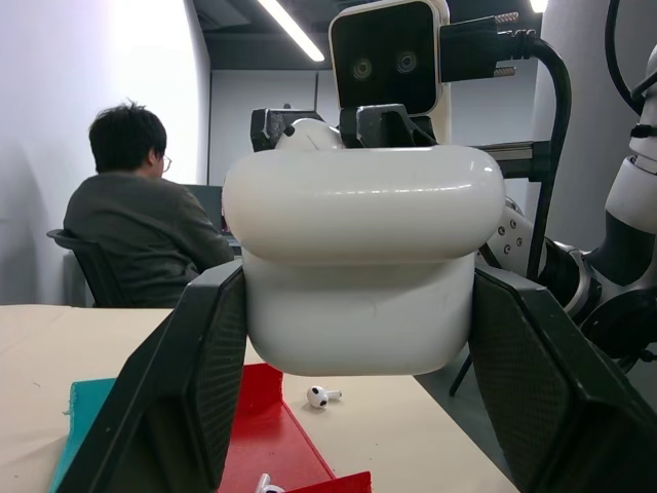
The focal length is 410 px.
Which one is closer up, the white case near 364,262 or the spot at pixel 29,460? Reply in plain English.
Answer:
Between the white case near 364,262 and the spot at pixel 29,460, the one that comes first in depth is the white case near 364,262.
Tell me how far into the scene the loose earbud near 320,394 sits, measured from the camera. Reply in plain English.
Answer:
Measured from the camera, the loose earbud near 320,394 is 39.9 cm away.
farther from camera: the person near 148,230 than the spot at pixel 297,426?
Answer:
yes
